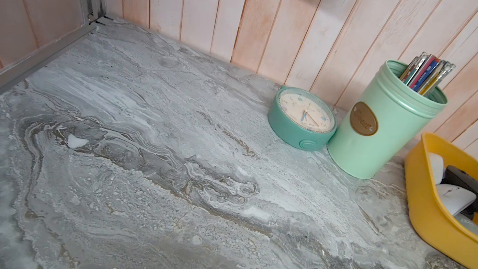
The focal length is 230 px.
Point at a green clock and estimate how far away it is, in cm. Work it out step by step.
Pixel: (302, 119)
Endpoints: (272, 102), (330, 137)
Size in pixels = sqrt((330 - 272)**2 + (137 - 102)**2) = 68 px
Physical size ~ 11.1 cm
Depth = focal length * physical size / size in pixels = 230 * 11.1 / 68 = 37.5 cm
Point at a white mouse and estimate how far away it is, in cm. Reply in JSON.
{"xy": [457, 198], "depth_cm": 36.7}
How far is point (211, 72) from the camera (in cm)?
44.2
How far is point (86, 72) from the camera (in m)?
0.337
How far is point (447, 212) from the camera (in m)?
0.318
